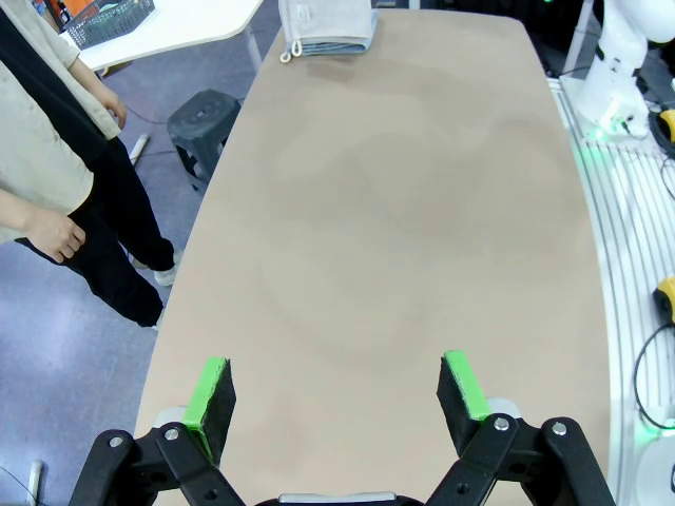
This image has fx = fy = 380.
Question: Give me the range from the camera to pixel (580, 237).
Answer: Pixel (580, 237) is at a depth of 46.8 cm.

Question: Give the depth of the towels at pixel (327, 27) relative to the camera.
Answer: In this image, the depth of the towels at pixel (327, 27) is roughly 63.2 cm.

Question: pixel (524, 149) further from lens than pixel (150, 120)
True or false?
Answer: false

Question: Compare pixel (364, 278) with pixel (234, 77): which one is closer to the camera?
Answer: Checking pixel (364, 278) against pixel (234, 77), the one with less depth is pixel (364, 278).

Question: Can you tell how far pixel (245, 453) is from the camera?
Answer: Looking through the camera, pixel (245, 453) is about 39.9 cm away.

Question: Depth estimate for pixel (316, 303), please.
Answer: Relative to the camera, pixel (316, 303) sits at a depth of 47.7 cm.

